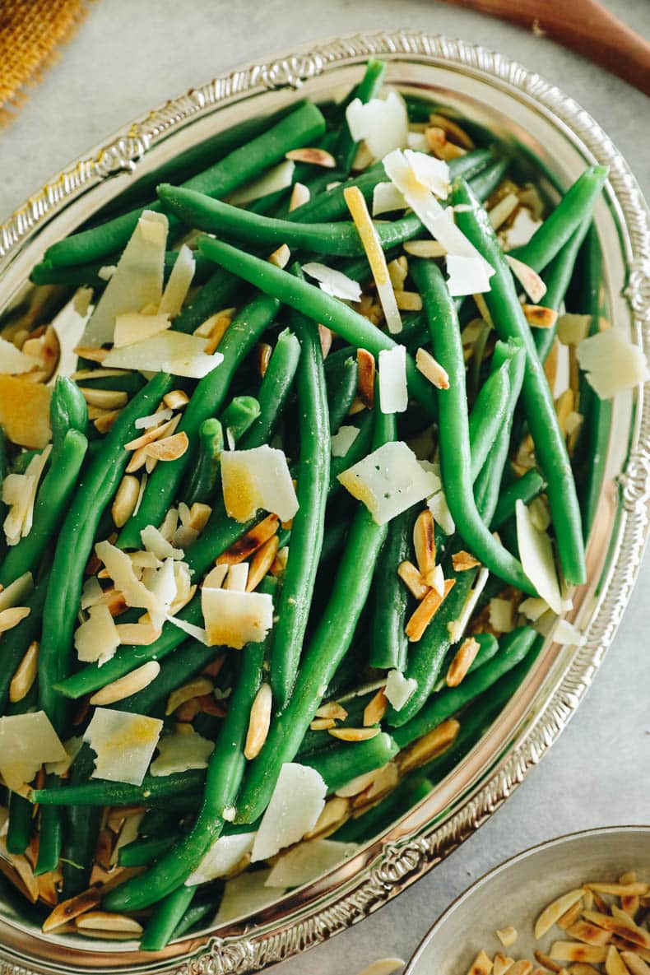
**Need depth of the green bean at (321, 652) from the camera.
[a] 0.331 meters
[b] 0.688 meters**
a

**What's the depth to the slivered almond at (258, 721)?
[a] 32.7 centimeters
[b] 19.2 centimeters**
a

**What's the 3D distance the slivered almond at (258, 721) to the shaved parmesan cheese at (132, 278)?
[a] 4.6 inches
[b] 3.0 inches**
a

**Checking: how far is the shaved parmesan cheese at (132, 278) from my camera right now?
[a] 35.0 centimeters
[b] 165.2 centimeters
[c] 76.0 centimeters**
a

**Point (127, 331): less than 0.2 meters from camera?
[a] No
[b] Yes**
a

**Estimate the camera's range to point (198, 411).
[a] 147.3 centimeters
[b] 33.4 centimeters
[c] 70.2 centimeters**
b

